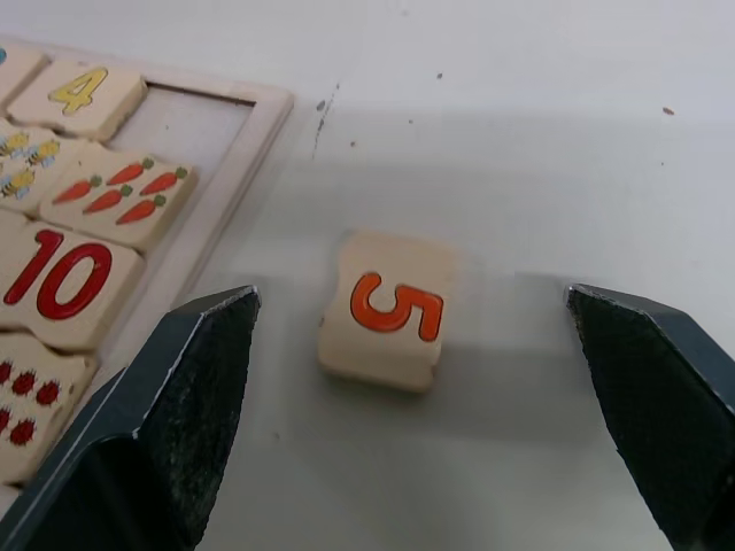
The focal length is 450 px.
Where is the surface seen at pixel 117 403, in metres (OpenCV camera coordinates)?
(-0.033, 0.017, 0.059)

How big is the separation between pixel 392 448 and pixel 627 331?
5.0 cm

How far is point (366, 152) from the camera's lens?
129 millimetres

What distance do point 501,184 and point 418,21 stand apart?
0.073 m

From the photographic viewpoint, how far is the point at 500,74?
0.457ft

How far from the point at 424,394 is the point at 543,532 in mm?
33

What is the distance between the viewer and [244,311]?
97 millimetres

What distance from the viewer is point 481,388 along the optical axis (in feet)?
0.319

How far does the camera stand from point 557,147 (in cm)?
12.5

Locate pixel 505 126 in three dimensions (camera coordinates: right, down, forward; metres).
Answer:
(0.040, -0.042, 0.130)

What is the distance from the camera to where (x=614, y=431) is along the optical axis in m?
0.085

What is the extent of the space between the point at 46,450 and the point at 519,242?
0.381ft

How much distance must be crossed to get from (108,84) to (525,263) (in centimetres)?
13.8

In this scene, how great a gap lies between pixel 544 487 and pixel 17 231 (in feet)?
0.463

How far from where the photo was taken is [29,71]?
0.479ft

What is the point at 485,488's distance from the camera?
8.8 centimetres

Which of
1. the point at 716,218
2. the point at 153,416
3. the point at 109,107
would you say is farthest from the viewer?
the point at 109,107

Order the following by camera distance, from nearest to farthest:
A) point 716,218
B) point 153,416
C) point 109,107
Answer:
point 153,416, point 716,218, point 109,107

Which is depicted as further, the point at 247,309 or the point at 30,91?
the point at 30,91

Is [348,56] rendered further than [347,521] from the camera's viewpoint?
Yes

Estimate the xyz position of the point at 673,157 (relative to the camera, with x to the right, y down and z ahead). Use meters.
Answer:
(0.083, -0.031, 0.120)

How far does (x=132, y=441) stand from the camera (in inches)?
2.16

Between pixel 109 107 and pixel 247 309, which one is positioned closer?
pixel 247 309
